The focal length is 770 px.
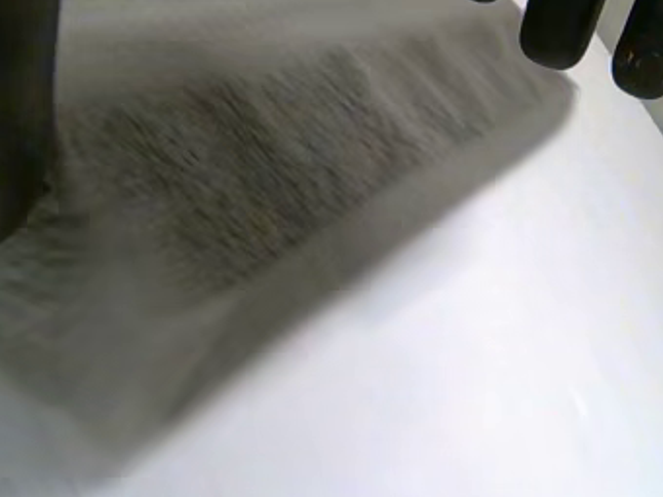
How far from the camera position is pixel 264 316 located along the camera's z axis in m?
0.196

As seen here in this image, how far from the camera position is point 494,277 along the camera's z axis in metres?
0.281

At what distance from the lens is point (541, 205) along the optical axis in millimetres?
338

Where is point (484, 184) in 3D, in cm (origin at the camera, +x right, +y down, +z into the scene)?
(6.1, -2.6, 30.4)

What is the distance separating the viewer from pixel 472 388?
24.3 centimetres

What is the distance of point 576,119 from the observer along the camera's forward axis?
1.419 ft

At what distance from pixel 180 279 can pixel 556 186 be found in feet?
0.761

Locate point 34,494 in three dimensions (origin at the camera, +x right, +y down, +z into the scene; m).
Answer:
(-0.053, 0.044, 0.142)

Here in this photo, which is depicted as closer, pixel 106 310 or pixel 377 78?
pixel 106 310

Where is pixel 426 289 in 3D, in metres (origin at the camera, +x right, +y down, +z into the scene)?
(0.031, 0.013, 0.249)

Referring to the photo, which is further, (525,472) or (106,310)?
(525,472)

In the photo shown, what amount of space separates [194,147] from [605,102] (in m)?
0.374

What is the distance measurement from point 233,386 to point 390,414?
5.2 cm

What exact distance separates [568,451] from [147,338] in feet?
0.532

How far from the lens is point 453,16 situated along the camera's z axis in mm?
335

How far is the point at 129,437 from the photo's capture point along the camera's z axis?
0.159 m

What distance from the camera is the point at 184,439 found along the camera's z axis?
16.7 centimetres

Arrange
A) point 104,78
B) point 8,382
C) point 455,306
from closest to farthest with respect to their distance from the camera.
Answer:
1. point 8,382
2. point 104,78
3. point 455,306

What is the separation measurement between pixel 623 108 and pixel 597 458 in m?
0.325

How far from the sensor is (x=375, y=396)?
212mm

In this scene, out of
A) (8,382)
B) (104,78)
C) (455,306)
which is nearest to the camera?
(8,382)

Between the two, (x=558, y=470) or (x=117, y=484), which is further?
(x=558, y=470)
